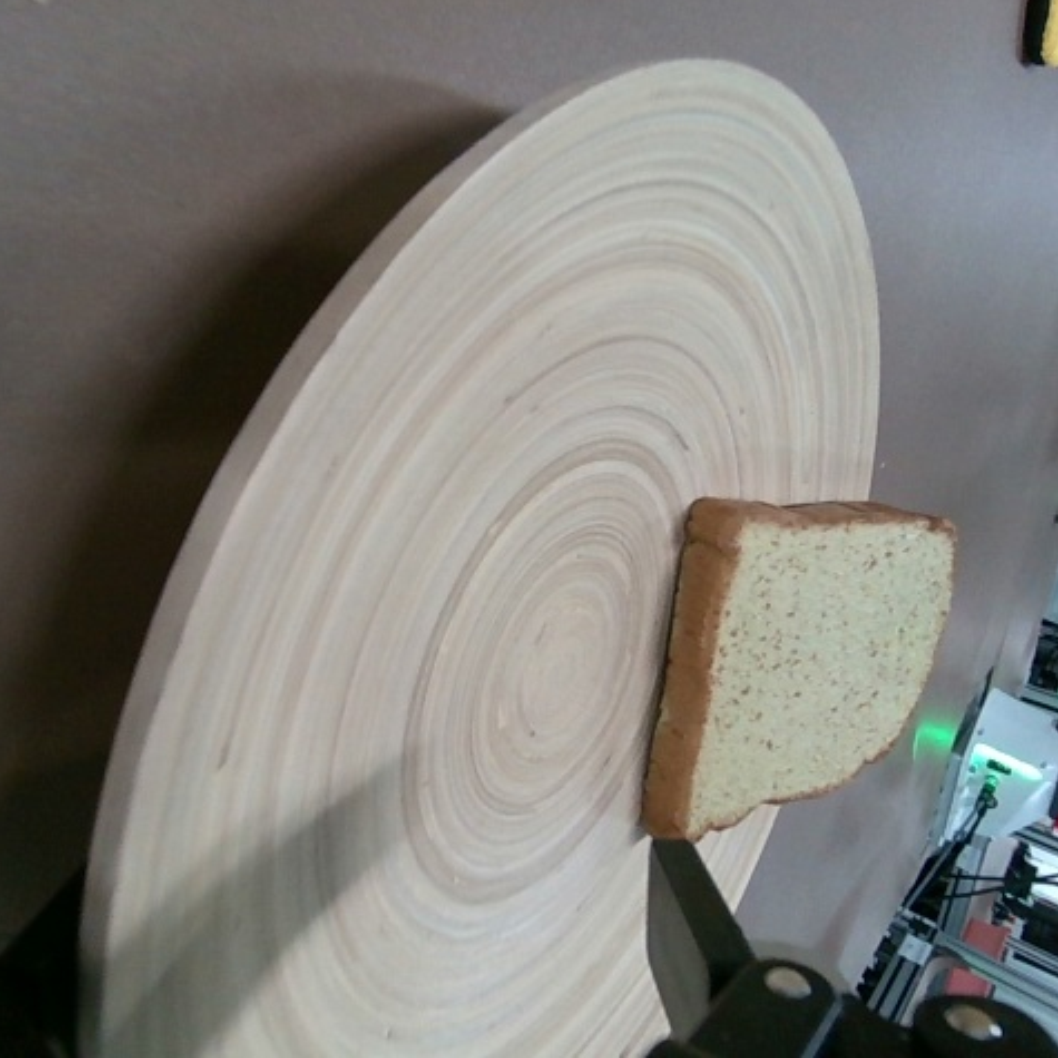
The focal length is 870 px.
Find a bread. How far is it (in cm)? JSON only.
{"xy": [811, 606], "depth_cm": 28.6}
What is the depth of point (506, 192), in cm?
13.5
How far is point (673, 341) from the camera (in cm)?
22.3
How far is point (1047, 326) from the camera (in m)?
0.805
